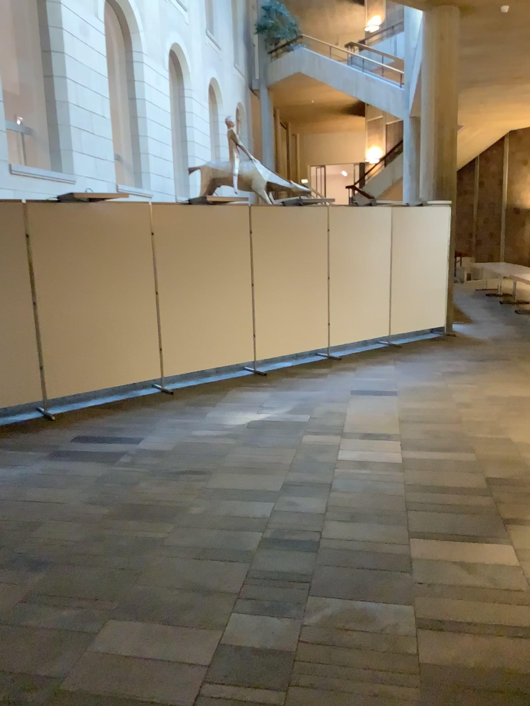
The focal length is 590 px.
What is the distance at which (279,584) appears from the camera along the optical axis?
8.76 ft

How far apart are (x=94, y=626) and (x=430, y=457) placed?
2548 millimetres

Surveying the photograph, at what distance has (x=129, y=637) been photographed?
2.34 metres

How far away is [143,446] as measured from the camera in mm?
4488

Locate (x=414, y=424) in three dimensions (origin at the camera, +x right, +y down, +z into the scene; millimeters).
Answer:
(1235, 654, 4820)

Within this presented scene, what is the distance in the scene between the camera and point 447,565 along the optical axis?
2775 mm

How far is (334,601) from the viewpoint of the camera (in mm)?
2533

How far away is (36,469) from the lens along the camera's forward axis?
13.4 ft

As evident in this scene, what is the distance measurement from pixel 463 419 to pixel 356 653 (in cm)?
308

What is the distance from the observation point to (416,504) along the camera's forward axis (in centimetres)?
340

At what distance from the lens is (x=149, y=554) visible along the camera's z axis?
2.95 m

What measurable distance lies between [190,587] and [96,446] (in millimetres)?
2092

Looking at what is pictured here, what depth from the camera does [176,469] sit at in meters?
4.05

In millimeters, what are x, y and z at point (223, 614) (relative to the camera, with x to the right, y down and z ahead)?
(-169, 1135, 2463)

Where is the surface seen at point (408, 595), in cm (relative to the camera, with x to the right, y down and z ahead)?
(63, 109, 256)

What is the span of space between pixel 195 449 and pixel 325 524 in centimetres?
149

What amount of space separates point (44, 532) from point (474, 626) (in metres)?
2.22
